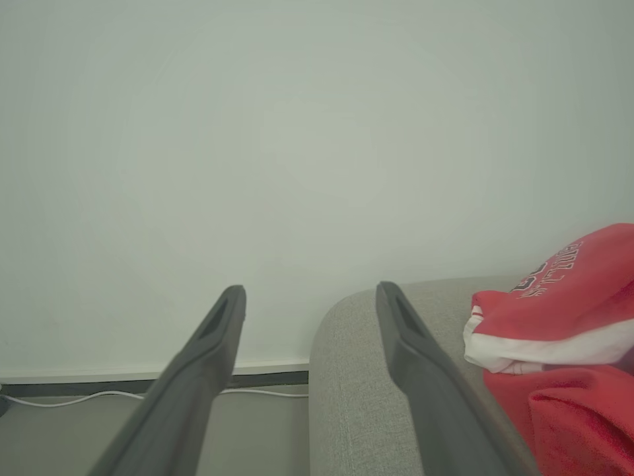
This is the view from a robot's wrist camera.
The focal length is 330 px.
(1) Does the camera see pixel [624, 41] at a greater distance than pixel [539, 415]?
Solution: yes
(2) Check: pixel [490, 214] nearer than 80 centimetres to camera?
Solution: yes
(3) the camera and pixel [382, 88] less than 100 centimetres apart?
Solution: yes
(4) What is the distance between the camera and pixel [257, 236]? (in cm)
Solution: 58.6
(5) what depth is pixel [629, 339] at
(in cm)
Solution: 17.9
